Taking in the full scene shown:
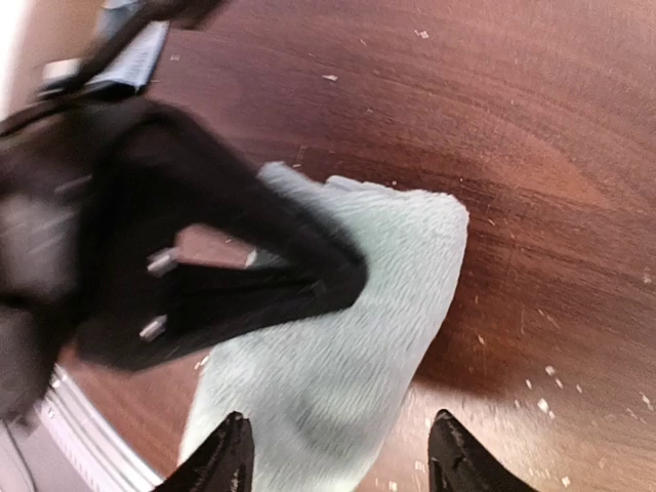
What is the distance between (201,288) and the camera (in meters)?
0.100

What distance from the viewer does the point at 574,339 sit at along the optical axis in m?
0.110

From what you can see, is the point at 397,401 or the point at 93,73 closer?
the point at 93,73

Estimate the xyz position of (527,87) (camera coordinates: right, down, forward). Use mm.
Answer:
(79, -64, 117)

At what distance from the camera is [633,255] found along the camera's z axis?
0.330 ft

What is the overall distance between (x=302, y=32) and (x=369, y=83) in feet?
0.168

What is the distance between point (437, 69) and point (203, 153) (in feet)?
0.350

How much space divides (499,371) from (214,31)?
23.8 centimetres

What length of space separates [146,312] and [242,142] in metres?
0.116

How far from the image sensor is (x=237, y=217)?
7.4 cm

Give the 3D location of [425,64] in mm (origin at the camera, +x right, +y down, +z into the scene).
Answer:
(40, -78, 133)

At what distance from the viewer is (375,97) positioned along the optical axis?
0.466ft

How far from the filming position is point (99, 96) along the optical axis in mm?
78

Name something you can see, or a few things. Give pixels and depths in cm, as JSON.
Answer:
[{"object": "green towel", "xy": [384, 309], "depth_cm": 10.7}]

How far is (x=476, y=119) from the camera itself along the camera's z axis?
12.6 centimetres

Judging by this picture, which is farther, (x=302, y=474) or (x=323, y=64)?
(x=323, y=64)

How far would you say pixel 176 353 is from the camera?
8.8 cm
